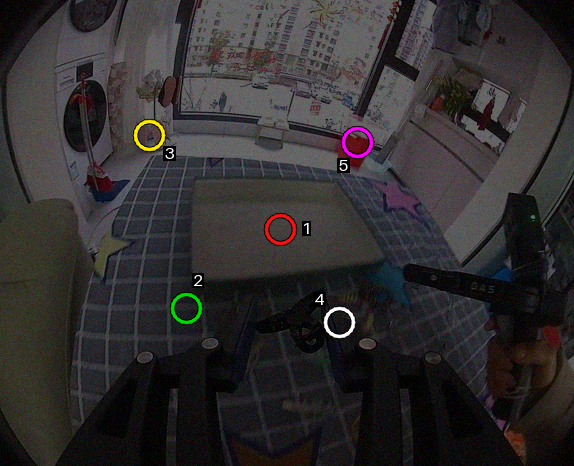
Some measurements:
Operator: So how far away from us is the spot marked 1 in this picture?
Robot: 35.9cm
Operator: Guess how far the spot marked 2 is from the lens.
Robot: 23.7cm
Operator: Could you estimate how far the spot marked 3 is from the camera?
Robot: 135.9cm
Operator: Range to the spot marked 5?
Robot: 177.4cm
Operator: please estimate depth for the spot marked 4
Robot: 8.9cm
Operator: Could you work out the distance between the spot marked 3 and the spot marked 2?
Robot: 178.3cm
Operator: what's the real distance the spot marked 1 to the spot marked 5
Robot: 179.0cm
